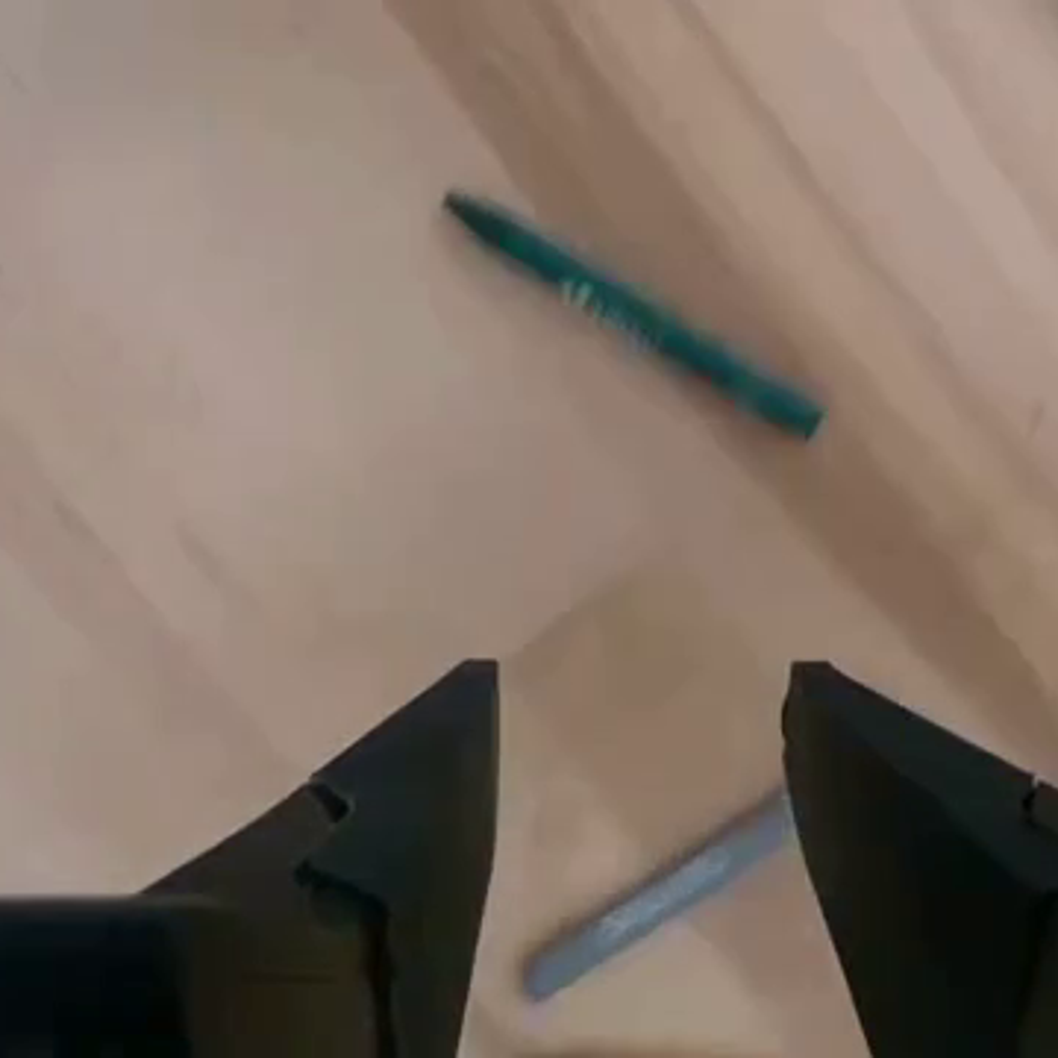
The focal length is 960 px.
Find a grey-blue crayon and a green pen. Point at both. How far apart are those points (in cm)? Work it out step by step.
Grey-blue crayon: pixel (750, 839), depth ≈ 20.4 cm
Green pen: pixel (592, 292), depth ≈ 19.3 cm
Gap across the image ≈ 11.9 cm
Depth gap = 20.4 - 19.3 = 1.1 cm
Distance = √(gap across the image² + depth gap²) = √(11.9² + 1.1²) = 12.0 cm
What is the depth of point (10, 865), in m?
0.19
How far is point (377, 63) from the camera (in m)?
0.19
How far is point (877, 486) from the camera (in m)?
0.20
